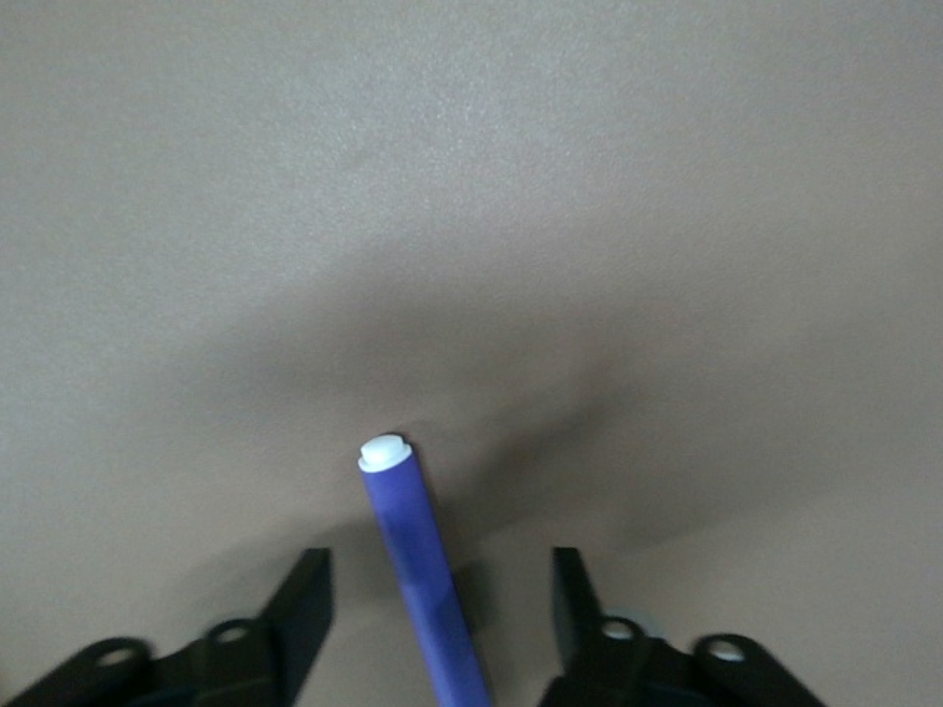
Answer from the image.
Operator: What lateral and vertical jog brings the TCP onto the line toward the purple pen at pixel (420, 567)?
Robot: You'd go 5 millimeters left and 6 millimeters up.
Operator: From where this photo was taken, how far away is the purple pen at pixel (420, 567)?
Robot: Approximately 156 millimeters.
